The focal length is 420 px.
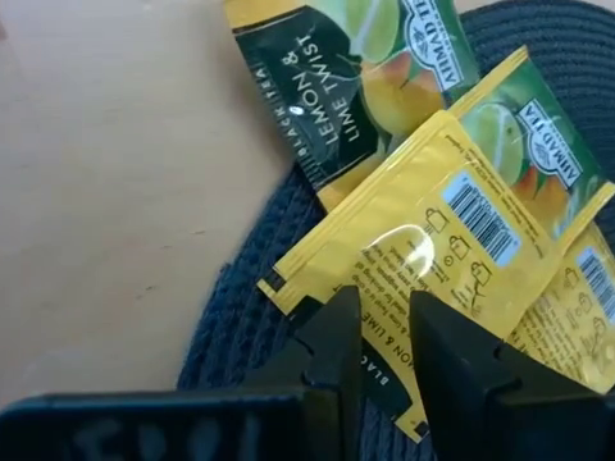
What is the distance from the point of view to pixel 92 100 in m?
0.100

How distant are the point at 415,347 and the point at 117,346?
0.067 meters

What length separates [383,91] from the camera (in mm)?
117

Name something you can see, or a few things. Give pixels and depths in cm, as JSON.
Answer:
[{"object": "top yellow packet", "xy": [452, 219], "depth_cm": 11.5}]

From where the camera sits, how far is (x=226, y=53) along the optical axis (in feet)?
0.368

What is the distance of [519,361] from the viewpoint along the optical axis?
65 mm

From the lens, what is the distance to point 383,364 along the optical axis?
110 millimetres

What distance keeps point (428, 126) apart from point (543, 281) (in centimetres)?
6.2

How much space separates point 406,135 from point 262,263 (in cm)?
5.5

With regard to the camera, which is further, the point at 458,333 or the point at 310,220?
the point at 310,220

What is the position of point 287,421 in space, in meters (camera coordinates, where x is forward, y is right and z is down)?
(0.036, -0.002, 0.017)

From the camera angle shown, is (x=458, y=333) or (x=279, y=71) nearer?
(x=458, y=333)

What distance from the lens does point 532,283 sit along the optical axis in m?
0.122

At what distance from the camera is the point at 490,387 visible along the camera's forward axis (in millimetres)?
58

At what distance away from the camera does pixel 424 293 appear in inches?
3.89

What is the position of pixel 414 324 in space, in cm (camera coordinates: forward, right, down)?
(9.5, 2.5, 2.2)
